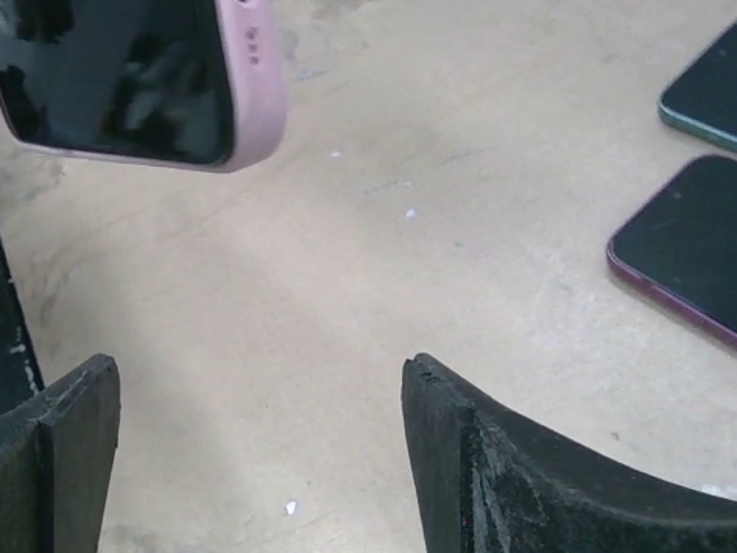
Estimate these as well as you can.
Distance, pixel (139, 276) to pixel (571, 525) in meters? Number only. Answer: 0.375
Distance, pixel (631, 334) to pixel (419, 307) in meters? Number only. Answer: 0.093
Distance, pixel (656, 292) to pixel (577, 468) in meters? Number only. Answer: 0.234
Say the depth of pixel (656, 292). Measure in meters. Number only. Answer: 0.301
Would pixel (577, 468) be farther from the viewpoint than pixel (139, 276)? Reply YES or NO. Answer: NO
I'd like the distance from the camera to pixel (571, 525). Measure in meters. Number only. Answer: 0.070
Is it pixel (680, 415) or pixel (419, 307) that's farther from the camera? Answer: pixel (419, 307)
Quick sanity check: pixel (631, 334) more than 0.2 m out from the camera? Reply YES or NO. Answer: YES
